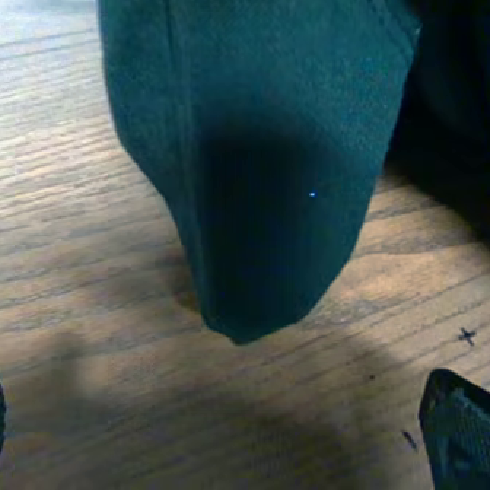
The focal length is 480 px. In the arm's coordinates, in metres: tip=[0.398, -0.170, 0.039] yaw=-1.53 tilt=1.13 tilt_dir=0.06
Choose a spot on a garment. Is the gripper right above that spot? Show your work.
Garment: at (261, 51)
Spot straight below the gripper: (210, 451)
Error right in the image ≈ 0.011 m
Error up in the image ≈ 0.034 m
Image right, in the arm's axes = (cos(yaw), sin(yaw)) = (cos(-1.53), sin(-1.53)) = (0.041, -0.999)
Image up, in the arm's axes = (-sin(yaw), cos(yaw)) = (0.999, 0.041)
Move = error right × image right + error up × image up = 0.011 × (0.041, -0.999) + 0.034 × (0.999, 0.041) = (0.034, -0.010) m
New position = tip + move = (0.398, -0.170) + (0.034, -0.010) = (0.432, -0.180) m
Length of the move = √(0.034² + (-0.010)²) = 0.035 m
Lined up (within 0.02 m)? 0.035 ≥ 0.02, so no
